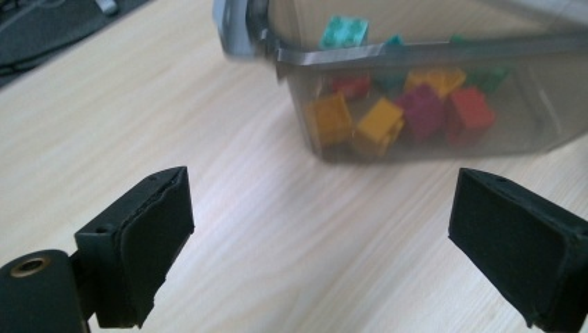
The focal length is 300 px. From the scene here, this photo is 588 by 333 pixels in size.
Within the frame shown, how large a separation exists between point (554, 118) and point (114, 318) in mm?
224

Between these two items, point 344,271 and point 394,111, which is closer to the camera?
point 394,111

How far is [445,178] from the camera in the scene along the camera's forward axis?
227 mm

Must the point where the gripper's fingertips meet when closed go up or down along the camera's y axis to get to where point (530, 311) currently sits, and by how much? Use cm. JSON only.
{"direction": "down", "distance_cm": 2.5}

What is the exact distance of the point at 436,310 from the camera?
0.620 ft

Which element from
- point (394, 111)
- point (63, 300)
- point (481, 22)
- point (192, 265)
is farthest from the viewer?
point (481, 22)

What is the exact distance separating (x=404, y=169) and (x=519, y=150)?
81 mm

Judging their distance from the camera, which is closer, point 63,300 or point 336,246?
point 63,300

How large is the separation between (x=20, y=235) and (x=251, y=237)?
192 millimetres

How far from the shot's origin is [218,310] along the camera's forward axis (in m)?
0.20

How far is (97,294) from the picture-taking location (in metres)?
0.06

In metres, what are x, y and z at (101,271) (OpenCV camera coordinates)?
(-0.039, 0.021, 0.061)

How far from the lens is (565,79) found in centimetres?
13.6

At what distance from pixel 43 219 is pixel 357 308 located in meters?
0.26

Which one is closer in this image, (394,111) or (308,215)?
(394,111)

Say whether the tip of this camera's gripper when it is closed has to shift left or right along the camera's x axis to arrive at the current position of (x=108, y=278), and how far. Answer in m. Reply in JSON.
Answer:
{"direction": "left", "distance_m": 0.048}

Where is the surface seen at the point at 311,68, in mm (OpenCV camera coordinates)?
(7, -39, 120)

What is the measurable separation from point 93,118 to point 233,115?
0.14 m

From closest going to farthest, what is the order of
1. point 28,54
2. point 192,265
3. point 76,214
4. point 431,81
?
point 431,81
point 192,265
point 76,214
point 28,54

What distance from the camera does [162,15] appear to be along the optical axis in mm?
352

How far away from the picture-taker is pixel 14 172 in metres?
0.27

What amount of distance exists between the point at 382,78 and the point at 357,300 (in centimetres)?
14.1

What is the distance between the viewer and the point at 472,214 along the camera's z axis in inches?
3.33

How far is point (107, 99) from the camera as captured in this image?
0.985 feet

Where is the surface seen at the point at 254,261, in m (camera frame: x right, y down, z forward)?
(-0.028, 0.067, 0.214)

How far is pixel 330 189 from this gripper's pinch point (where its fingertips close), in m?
0.12

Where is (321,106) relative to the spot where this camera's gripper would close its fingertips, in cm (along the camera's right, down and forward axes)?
(0.5, -4.0, 4.7)
